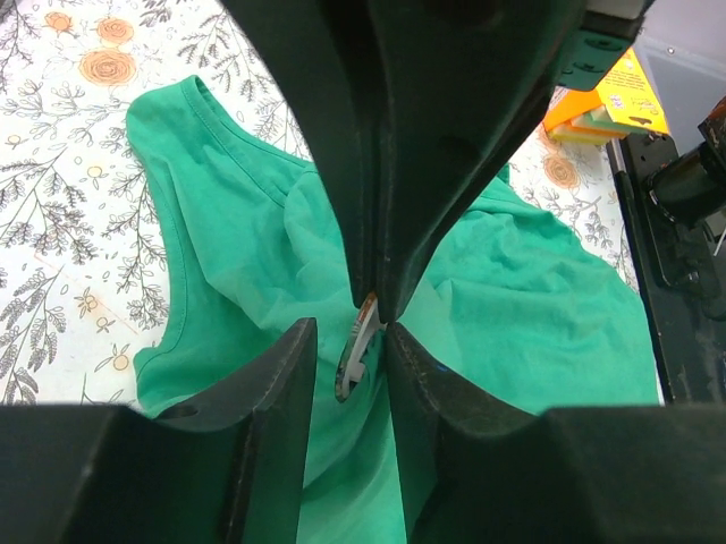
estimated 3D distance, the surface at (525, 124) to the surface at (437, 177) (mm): 47
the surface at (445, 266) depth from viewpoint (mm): 327
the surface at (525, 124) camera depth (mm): 115
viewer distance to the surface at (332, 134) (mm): 86
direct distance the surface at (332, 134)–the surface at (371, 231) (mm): 31
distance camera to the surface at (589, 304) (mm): 349
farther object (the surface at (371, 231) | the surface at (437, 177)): surface at (371, 231)
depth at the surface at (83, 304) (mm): 263
